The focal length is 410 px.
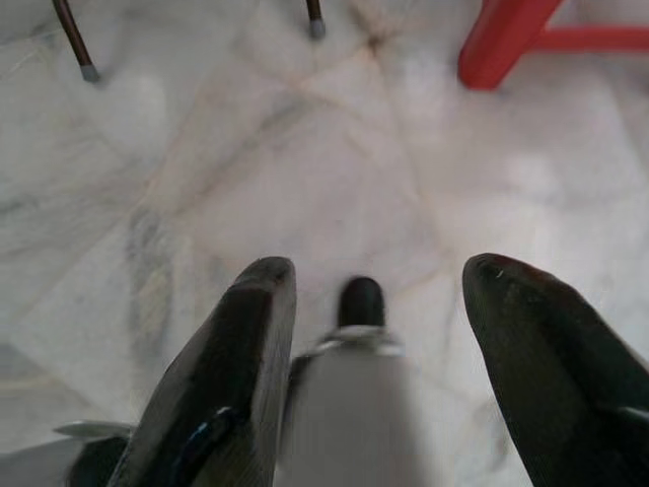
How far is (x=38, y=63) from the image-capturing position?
0.787 metres

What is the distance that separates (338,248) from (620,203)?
464 millimetres

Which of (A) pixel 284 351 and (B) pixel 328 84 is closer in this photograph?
(A) pixel 284 351

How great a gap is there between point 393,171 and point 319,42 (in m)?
0.262

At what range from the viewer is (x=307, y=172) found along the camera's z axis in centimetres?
68.9

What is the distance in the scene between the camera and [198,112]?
28.67 inches

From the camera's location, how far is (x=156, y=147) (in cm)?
73.1

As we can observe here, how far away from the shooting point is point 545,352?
65 millimetres

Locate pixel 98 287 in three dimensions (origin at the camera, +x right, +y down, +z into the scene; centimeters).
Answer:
(-38.7, 9.3, 71.6)

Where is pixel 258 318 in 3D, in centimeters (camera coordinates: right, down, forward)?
(-1.0, 1.4, 6.7)

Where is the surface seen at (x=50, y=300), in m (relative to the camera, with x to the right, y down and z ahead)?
(-0.479, 0.119, 0.727)

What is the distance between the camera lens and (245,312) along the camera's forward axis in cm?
6.8

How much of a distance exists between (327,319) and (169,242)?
0.298 m

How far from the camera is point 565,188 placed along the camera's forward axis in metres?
0.663

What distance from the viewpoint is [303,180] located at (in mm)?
688

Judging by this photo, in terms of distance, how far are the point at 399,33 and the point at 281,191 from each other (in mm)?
338

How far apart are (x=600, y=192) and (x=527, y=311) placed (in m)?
0.729

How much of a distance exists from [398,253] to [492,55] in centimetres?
32.3

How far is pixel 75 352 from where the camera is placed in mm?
714

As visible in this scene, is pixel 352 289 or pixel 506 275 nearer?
pixel 506 275
